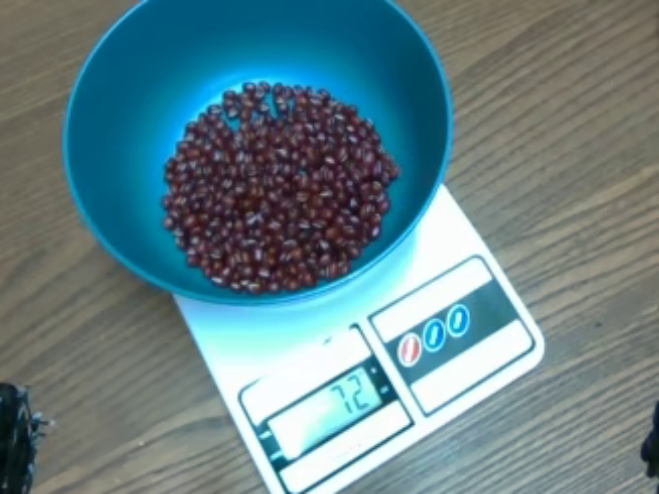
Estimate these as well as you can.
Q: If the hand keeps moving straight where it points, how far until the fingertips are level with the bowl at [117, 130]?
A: Approximately 22.1cm
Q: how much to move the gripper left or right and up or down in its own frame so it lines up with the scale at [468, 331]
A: Right: 5.9cm and down: 13.6cm
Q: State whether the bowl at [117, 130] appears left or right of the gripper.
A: Left
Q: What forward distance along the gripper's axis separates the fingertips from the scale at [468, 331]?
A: Approximately 19.3cm
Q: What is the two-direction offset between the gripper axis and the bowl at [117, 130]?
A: Left: 11.1cm and down: 3.9cm
